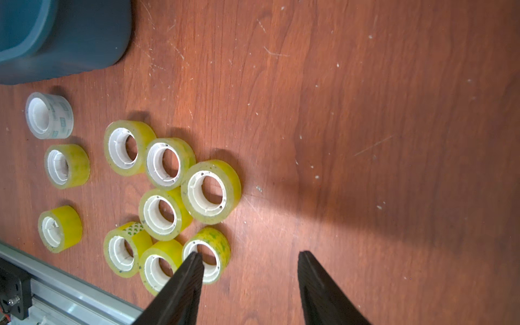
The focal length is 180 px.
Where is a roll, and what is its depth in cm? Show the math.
Position in the image: (60, 229)
Edges: (53, 209), (67, 248)
Apparent span = sqrt((67 - 53)^2 + (248 - 209)^2) = 41 px
True span: about 4.5 cm
Distance from the camera = focal length * true span / apparent span = 180 * 4.5 / 41 = 19.8 cm
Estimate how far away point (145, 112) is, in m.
0.174
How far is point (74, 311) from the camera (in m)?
0.245
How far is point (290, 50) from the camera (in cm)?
13.1
